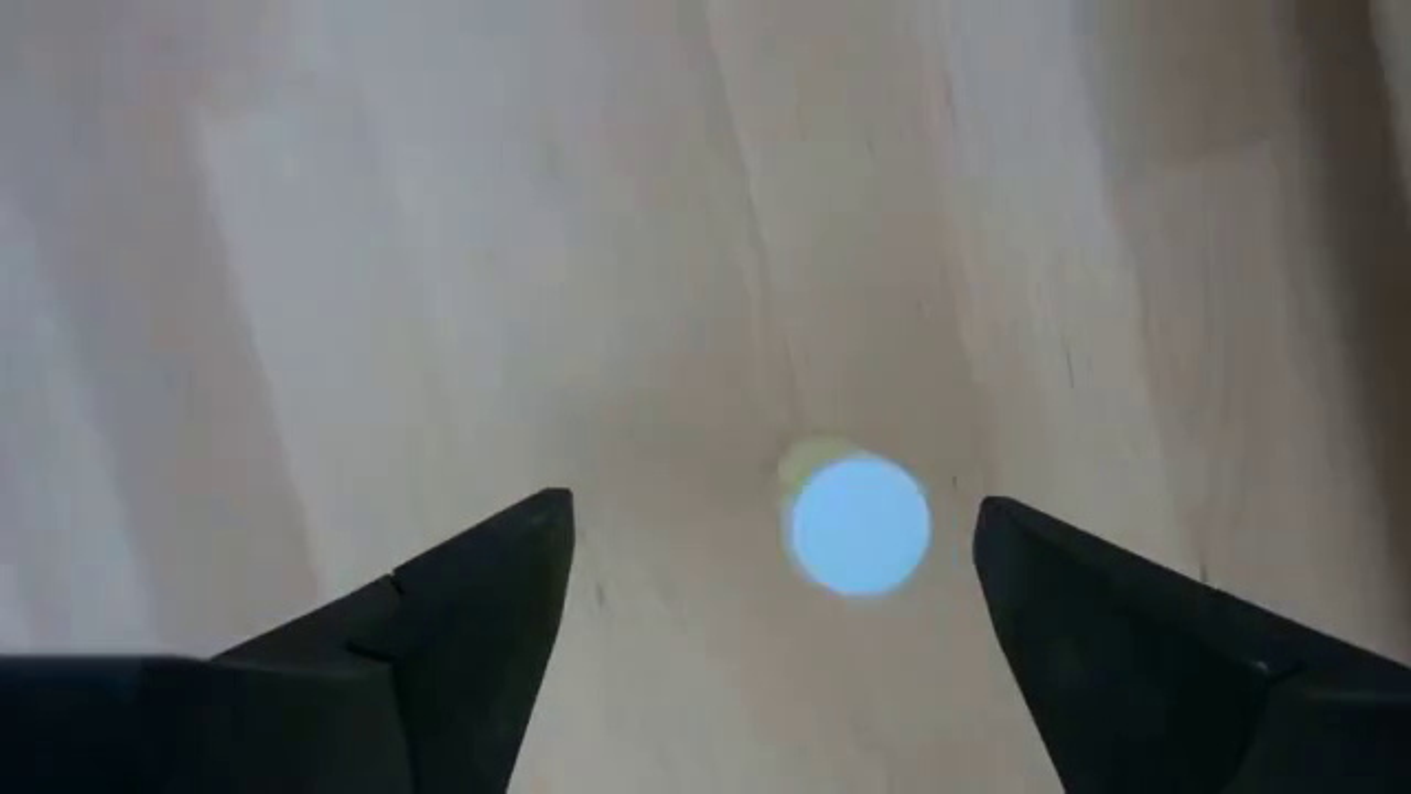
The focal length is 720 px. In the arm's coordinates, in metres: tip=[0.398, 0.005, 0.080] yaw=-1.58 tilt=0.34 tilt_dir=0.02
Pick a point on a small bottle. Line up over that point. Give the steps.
Small bottle: at (856, 526)
Going straight down, the gripper lands at: (754, 472)
Gap right in the image ~ 0.016 m
Gap up in the image ~ -0.004 m
Image right, in the arm's axes = (cos(yaw), sin(yaw)) = (cos(-1.58), sin(-1.58)) = (-0.009, -1.000)
Image up, in the arm's axes = (-sin(yaw), cos(yaw)) = (1.000, -0.009)
Move = gap right * image right + gap up * image up = 0.016 * (-0.009, -1.000) + (-0.004) * (1.000, -0.009) = (-0.004, -0.016) m
Target = tip + move = (0.398, 0.005) + (-0.004, -0.016) = (0.394, -0.011) m
Length of the move = sqrt((-0.004)**2 + (-0.016)**2) = 0.016 m
Already lined up (within 0.02 m)? 0.016 < 0.02, so yes
